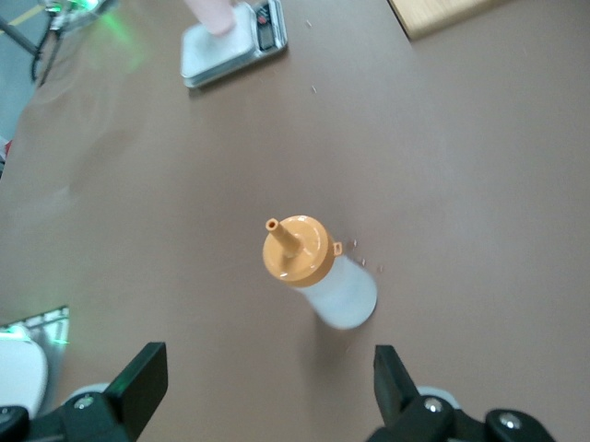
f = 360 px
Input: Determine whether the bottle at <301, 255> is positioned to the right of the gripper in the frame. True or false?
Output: True.
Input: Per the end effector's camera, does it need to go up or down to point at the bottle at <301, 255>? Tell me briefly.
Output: Up in the wrist-cam view.
